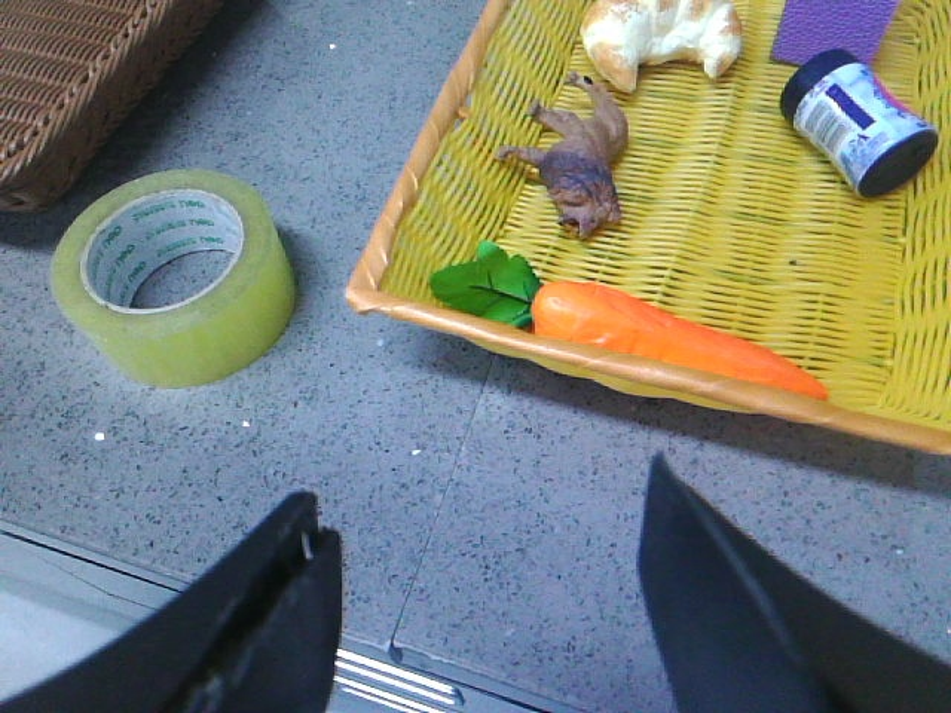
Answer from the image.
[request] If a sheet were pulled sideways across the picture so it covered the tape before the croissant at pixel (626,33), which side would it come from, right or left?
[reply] left
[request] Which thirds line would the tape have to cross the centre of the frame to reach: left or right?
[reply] right
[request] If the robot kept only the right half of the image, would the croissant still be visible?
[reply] yes
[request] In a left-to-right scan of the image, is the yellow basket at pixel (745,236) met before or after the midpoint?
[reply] after
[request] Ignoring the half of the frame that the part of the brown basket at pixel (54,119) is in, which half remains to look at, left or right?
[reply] right
